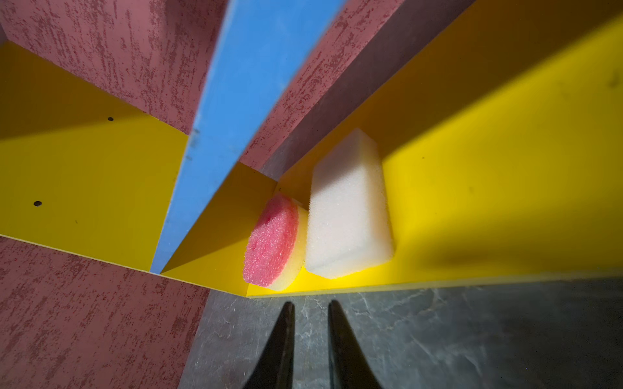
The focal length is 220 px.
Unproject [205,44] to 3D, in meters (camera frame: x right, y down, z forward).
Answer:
(-0.196, -0.264, 0.425)

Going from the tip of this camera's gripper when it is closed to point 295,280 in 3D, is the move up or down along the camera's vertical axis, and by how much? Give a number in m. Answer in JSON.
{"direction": "down", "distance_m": 0.042}

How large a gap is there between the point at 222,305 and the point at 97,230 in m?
0.265

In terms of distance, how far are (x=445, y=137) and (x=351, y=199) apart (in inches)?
2.94

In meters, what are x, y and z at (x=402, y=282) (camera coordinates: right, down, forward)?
(0.059, 0.054, 0.134)

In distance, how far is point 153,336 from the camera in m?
0.529

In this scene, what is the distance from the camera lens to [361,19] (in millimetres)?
364

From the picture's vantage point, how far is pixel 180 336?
0.557m

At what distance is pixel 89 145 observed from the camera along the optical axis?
284mm

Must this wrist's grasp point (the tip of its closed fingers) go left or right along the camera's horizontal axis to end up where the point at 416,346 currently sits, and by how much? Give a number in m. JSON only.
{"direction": "right", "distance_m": 0.064}

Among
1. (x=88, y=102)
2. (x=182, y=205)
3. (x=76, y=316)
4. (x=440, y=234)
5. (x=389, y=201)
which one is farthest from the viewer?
(x=76, y=316)

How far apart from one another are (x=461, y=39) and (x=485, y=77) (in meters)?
0.052

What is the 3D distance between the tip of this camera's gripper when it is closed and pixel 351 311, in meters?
0.095

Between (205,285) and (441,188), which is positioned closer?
(441,188)

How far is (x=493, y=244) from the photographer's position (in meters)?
0.104

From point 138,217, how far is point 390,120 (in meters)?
0.330

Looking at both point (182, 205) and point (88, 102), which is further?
point (88, 102)

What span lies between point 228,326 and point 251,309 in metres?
0.085

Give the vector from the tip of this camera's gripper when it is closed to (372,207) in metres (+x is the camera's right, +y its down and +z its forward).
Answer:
(0.047, -0.038, 0.057)

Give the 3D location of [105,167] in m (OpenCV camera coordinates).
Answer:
(-0.265, -0.027, 0.288)

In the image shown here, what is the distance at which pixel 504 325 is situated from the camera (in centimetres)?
9.9

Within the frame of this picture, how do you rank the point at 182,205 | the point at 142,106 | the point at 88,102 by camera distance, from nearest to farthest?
the point at 182,205
the point at 88,102
the point at 142,106

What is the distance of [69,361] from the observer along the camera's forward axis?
1.449ft

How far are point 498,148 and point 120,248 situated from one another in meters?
0.378

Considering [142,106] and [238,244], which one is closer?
[238,244]

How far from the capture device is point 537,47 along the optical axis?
121 mm

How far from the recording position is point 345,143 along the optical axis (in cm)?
20.4
